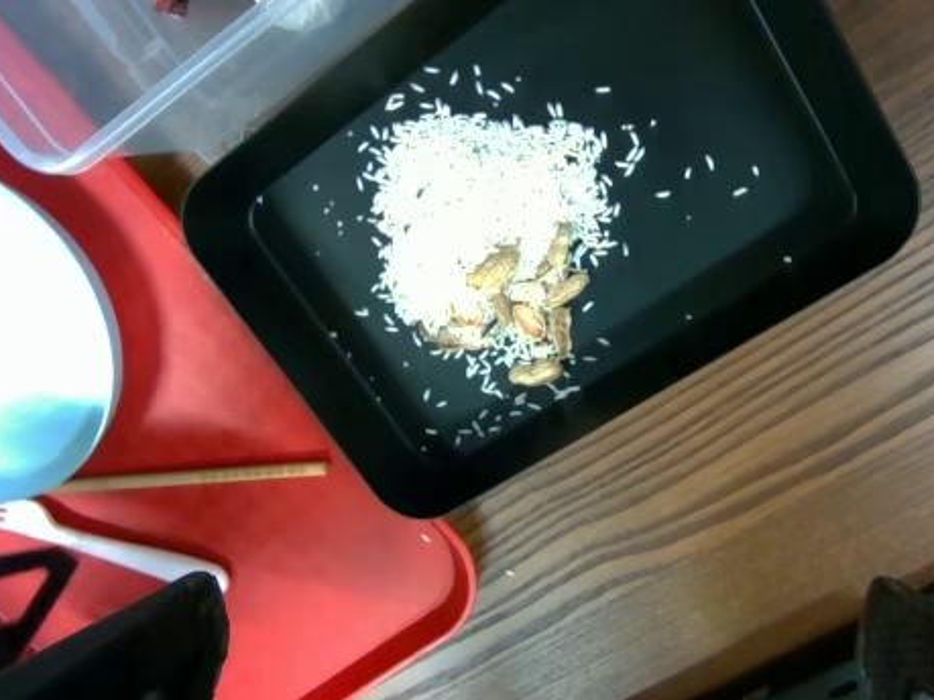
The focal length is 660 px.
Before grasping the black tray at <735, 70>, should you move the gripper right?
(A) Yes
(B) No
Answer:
A
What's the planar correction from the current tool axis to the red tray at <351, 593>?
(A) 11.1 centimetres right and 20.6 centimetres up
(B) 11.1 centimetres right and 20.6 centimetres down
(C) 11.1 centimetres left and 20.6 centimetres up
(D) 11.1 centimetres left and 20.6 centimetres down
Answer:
D
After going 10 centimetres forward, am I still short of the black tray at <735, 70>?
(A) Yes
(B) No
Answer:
A
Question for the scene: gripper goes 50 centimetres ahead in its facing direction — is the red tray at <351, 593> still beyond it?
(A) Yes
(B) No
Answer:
B
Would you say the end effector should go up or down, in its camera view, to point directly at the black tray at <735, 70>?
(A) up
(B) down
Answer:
A
